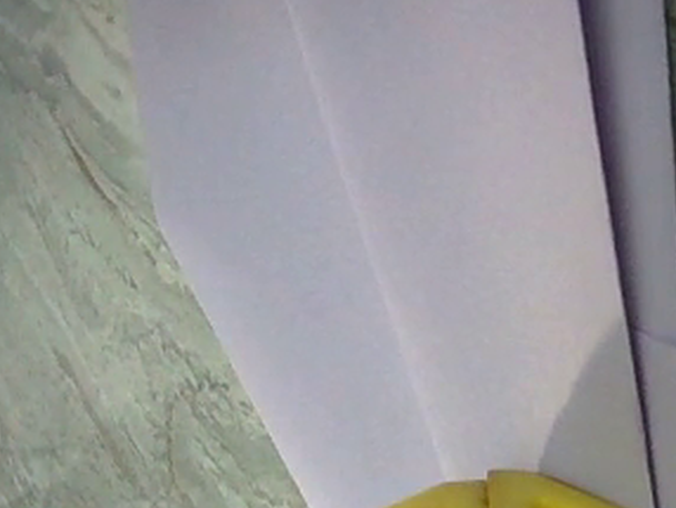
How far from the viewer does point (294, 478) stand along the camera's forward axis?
0.135 metres

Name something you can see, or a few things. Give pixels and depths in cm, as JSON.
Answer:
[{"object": "paper", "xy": [360, 81], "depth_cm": 9.9}]

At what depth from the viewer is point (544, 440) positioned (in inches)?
3.49

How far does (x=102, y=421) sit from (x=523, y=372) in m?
0.135

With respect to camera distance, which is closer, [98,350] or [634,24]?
[634,24]

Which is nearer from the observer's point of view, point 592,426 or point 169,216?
point 592,426

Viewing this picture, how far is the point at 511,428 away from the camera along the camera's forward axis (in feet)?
0.303

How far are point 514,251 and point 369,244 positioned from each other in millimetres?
24

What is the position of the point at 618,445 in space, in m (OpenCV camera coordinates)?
(0.025, 0.017, 0.081)

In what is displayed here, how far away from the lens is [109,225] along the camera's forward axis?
175 mm

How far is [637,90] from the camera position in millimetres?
70

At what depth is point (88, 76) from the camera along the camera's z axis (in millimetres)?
167

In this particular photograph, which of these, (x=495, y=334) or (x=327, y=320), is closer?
(x=495, y=334)

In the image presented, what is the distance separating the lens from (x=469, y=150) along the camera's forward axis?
0.087m

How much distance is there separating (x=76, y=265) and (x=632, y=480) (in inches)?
5.51

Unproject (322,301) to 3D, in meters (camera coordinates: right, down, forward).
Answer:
(-0.002, 0.006, 0.117)

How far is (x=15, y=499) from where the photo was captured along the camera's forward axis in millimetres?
288

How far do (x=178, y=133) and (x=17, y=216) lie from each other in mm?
95
